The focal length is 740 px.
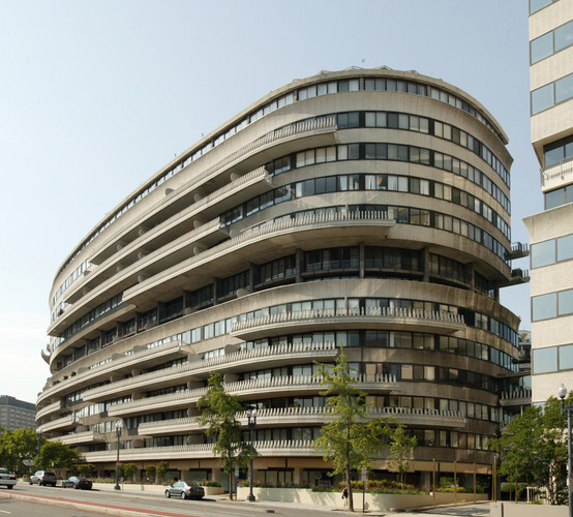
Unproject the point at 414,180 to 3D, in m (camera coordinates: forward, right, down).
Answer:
(63.15, 10.87, -6.64)

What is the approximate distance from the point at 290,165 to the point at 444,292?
1759 centimetres

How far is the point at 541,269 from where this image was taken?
40.2 meters

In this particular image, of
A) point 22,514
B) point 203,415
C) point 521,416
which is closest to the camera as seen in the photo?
point 22,514

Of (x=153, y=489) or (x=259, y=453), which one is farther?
(x=153, y=489)

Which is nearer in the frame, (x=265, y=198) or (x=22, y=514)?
(x=22, y=514)

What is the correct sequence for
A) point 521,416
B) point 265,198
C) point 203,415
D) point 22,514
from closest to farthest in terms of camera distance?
1. point 22,514
2. point 521,416
3. point 203,415
4. point 265,198

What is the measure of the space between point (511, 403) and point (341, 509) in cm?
2660

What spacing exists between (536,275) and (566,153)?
7000 millimetres

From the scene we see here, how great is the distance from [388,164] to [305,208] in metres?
7.89

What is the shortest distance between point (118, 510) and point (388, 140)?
41410mm

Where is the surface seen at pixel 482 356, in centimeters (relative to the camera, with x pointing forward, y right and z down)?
(6636, 1760, 877)

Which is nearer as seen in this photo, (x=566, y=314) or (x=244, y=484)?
(x=566, y=314)

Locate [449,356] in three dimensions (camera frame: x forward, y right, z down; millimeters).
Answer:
(62009, 13664, 8195)

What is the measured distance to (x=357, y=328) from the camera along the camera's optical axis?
5986cm

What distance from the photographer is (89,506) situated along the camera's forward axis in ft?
110

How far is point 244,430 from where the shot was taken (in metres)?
66.0

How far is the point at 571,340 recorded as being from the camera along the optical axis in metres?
37.9

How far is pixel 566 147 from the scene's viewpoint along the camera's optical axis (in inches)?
1615

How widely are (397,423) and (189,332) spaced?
28.6 m

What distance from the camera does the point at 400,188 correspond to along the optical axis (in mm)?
62561

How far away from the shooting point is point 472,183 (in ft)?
222

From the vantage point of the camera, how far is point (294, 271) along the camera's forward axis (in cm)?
6549
